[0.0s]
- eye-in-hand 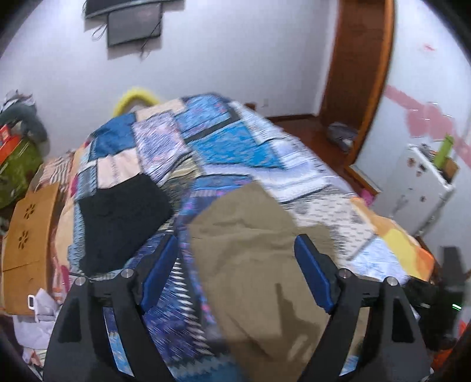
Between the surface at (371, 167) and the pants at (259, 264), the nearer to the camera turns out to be the pants at (259, 264).
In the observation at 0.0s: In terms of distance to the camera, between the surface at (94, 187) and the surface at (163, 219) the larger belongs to the surface at (94, 187).
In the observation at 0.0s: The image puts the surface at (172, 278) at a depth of 215 millimeters.
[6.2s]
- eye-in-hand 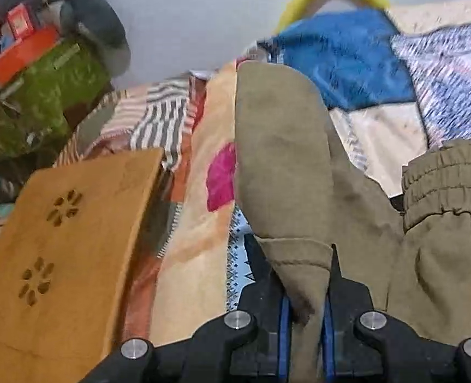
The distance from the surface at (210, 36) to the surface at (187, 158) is 850 millimeters.
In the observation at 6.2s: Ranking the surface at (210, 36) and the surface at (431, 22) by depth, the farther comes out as the surface at (210, 36).
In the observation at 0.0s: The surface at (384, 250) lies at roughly 291 millimeters from the camera.
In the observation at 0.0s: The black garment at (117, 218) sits 371 millimeters from the camera.
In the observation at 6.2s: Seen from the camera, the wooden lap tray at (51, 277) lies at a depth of 402 millimeters.
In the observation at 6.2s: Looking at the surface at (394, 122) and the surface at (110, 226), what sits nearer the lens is the surface at (394, 122).
